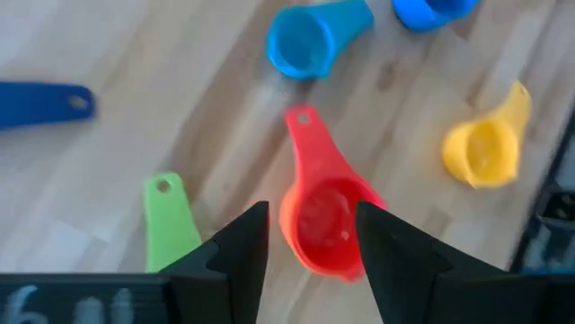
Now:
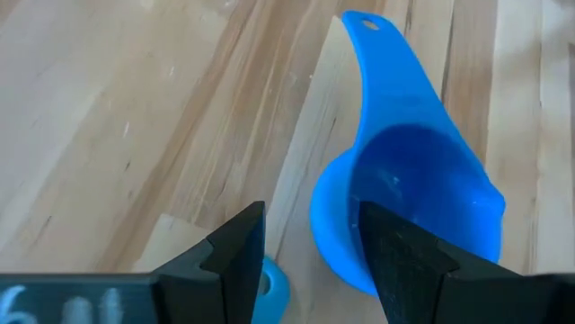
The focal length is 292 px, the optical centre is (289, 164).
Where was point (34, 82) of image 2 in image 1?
out of view
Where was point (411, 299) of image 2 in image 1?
on the gripper
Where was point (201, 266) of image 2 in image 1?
on the gripper
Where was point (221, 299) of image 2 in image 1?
on the gripper
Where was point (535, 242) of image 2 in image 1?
[499, 57]
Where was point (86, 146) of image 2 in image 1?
out of view
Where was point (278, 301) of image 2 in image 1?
[370, 20]
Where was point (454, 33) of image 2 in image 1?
out of view
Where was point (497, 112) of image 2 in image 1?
out of view
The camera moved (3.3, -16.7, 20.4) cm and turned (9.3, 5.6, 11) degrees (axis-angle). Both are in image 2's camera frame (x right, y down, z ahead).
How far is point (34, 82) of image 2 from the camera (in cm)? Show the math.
Same point in image 1: out of view, so can't triangulate
Depth ≈ 11.8 cm
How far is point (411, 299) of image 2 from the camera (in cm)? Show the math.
Same point in image 1: it moves with the camera, so can't triangulate
Depth ≈ 7.1 cm
